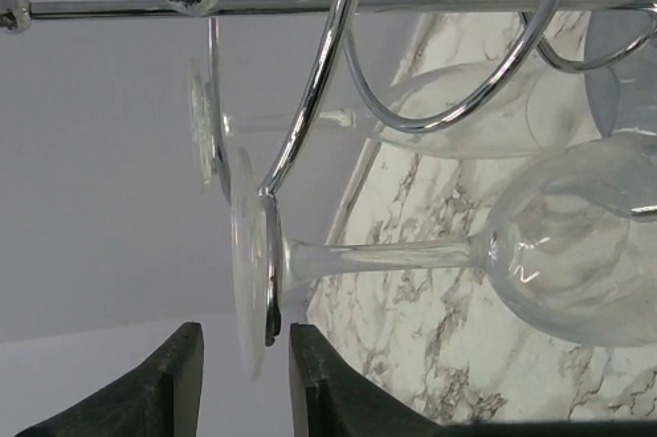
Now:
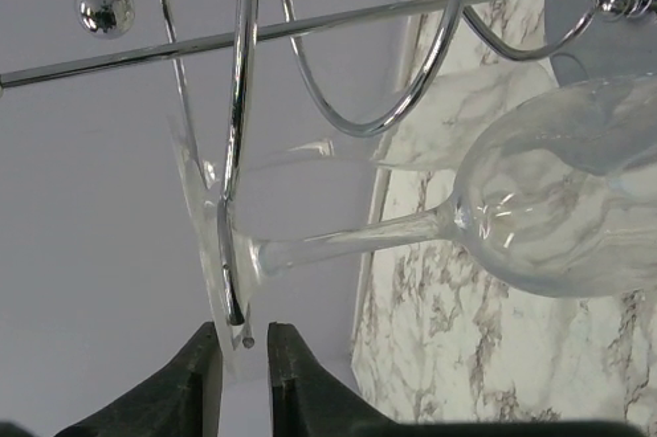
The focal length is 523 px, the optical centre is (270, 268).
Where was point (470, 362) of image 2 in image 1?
[430, 335]
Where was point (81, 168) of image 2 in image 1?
[66, 78]
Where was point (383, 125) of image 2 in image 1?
[425, 126]
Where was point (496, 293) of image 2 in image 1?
[470, 278]
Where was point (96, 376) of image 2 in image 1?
[51, 290]
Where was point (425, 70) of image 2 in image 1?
[490, 84]
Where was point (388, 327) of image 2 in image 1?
[352, 285]
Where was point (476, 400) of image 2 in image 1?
[427, 371]
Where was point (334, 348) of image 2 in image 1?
[292, 293]
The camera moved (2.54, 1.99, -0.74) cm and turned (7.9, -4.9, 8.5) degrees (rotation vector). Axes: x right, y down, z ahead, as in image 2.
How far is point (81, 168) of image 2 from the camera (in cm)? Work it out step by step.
Match in image 1: (66, 78)
Lens distortion: small
With the camera's turn undone = (66, 78) rotated by (-7.9, 4.9, -8.5) degrees = (103, 187)
Shift in x = 103 - 81 = 22 px
Pixels from centre = 103 - 270 = -167 px
Depth = (focal length × move right - pixels from centre × move ahead) / shift = (523 × 2.54 - (-167) × (-0.74)) / 22 = (1328.42 - 123.58) / 22 = 1204.84 / 22 = 54.8 cm
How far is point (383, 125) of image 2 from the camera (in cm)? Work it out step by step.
Match in image 1: (425, 126)
Lens distortion: small
With the camera's turn undone = (425, 126) rotated by (-7.9, 4.9, -8.5) degrees = (452, 174)
Shift in x = 452 - 383 = 69 px
Pixels from centre = 452 - 270 = 182 px
Depth = (focal length × move right - pixels from centre × move ahead) / shift = (523 × 2.54 - 182 × (-0.74)) / 69 = (1328.42 - (-134.68)) / 69 = 1463.1 / 69 = 21.2 cm
